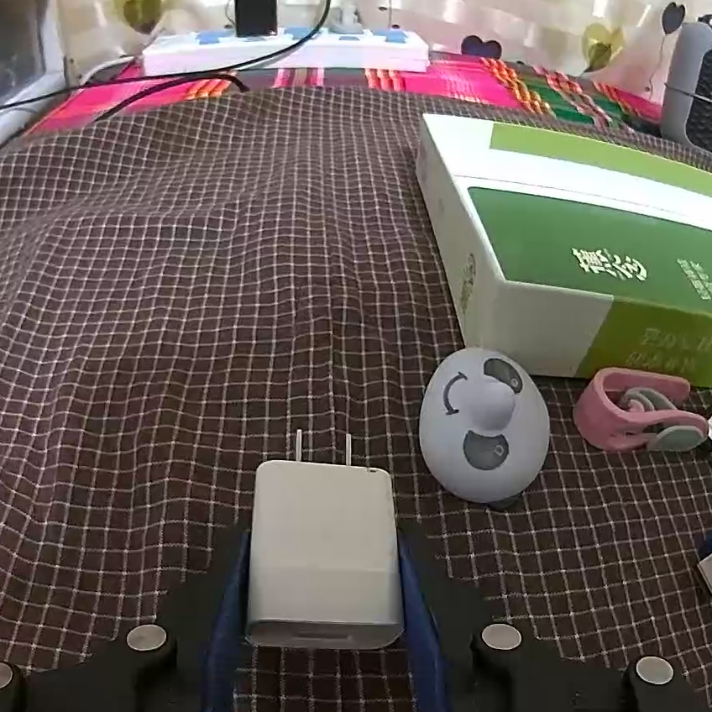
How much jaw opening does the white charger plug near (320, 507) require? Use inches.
I'd say 1.2 in.
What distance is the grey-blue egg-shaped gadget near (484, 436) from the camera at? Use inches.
Its depth is about 5.1 in.
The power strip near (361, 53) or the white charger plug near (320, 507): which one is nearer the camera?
The closer one is the white charger plug.
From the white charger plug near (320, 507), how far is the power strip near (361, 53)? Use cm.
Best guess: 41.7 cm.
